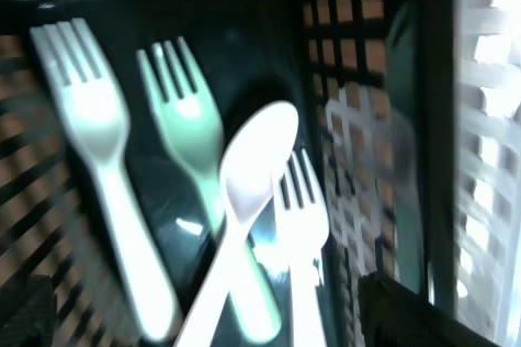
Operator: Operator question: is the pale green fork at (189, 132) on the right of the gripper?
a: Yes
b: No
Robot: b
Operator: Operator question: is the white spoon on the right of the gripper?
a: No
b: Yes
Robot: b
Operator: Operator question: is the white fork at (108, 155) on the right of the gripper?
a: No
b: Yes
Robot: a
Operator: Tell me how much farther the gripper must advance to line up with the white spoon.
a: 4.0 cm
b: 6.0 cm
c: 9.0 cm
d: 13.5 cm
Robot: b
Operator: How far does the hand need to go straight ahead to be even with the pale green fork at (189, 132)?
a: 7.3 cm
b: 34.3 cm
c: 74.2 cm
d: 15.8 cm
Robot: a
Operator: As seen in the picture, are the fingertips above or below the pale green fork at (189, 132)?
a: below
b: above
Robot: a
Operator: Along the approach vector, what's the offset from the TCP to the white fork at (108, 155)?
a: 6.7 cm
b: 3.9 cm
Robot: a
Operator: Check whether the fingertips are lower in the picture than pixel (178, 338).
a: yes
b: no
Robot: b
